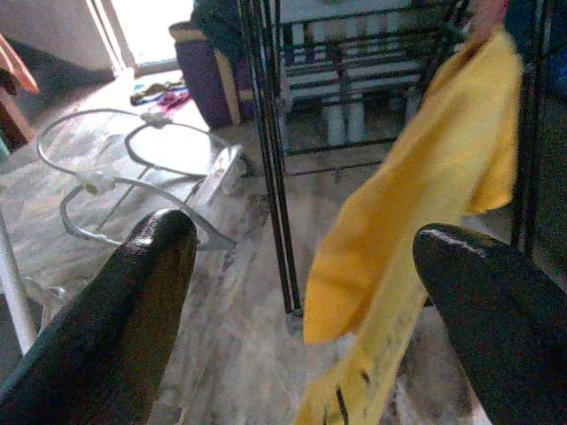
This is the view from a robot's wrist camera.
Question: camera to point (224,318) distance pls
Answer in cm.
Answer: 92.6 cm.

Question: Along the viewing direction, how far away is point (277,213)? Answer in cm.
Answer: 77.4 cm.

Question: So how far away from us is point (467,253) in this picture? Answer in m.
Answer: 0.080 m.

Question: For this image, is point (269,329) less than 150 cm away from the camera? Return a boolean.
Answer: True

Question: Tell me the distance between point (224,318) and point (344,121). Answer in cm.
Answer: 86.7 cm.

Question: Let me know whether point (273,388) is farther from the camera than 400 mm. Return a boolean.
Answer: True

